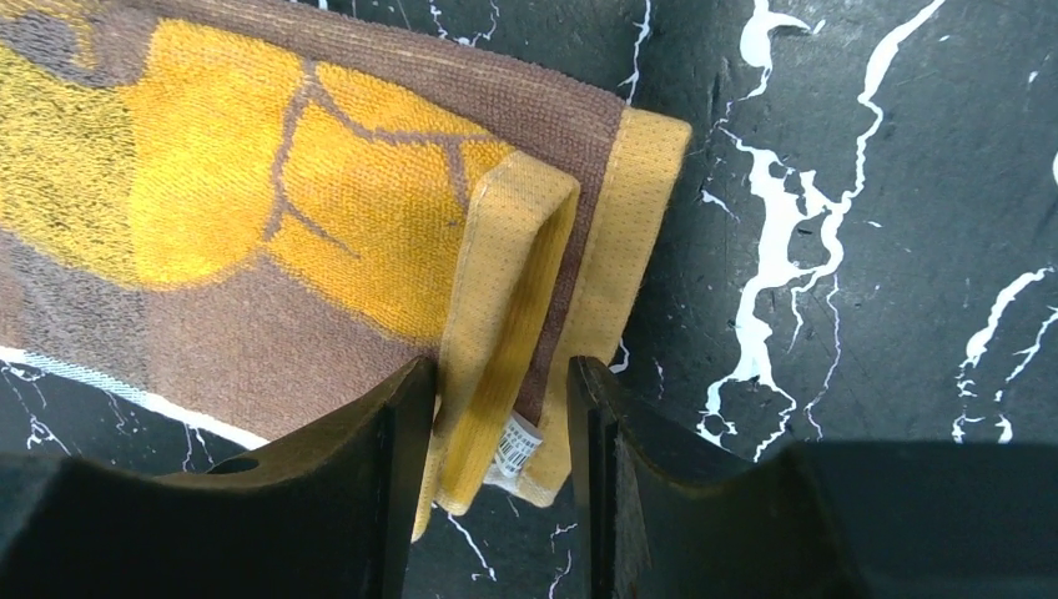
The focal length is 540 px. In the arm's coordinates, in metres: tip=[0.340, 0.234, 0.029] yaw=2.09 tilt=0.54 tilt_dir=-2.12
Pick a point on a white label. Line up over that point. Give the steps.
White label: at (519, 442)
Where the gripper would land: (499, 367)
Offset right in the image ≈ 0.006 m
Offset up in the image ≈ -0.026 m
Image right, in the arm's axes = (cos(yaw), sin(yaw)) = (cos(2.09), sin(2.09)) = (-0.496, 0.868)
Image up, in the arm's axes = (-sin(yaw), cos(yaw)) = (-0.868, -0.496)
Move = offset right * image right + offset up * image up = 0.006 * (-0.496, 0.868) + (-0.026) * (-0.868, -0.496) = (0.020, 0.018) m
Target = tip + move = (0.340, 0.234) + (0.020, 0.018) = (0.360, 0.252) m
Distance to move = sqrt(0.020^2 + 0.018^2) = 0.027 m
Already lined up (within 0.02 m)? 0.027 >= 0.02, so no
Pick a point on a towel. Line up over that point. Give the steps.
Towel: at (321, 196)
Where the gripper would land: (499, 367)
Offset right in the image ≈ -0.044 m
Offset up in the image ≈ 0.046 m
Image right, in the arm's axes = (cos(yaw), sin(yaw)) = (cos(2.09), sin(2.09)) = (-0.496, 0.868)
Image up, in the arm's axes = (-sin(yaw), cos(yaw)) = (-0.868, -0.496)
Move = offset right * image right + offset up * image up = -0.044 * (-0.496, 0.868) + 0.046 * (-0.868, -0.496) = (-0.018, -0.061) m
Target = tip + move = (0.340, 0.234) + (-0.018, -0.061) = (0.322, 0.173) m
Distance to move = sqrt((-0.018)^2 + (-0.061)^2) = 0.064 m
Already lined up (within 0.02 m)? 0.064 >= 0.02, so no
